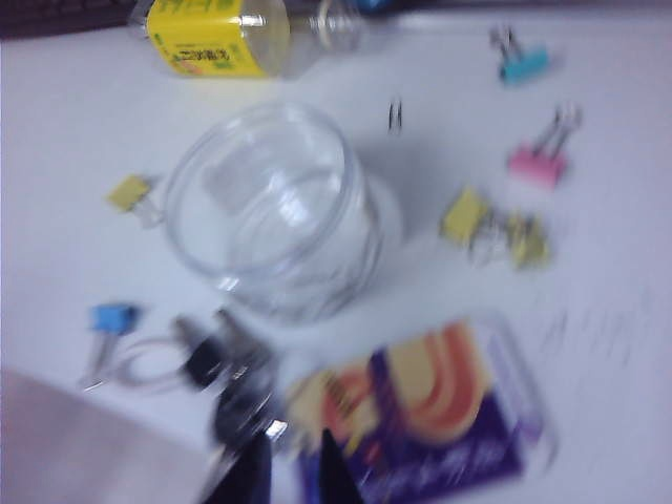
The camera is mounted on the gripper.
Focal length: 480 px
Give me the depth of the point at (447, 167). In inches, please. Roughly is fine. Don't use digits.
eleven inches

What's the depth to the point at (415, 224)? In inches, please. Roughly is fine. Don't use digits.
eleven inches

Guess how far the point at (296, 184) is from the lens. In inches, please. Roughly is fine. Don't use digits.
twelve inches

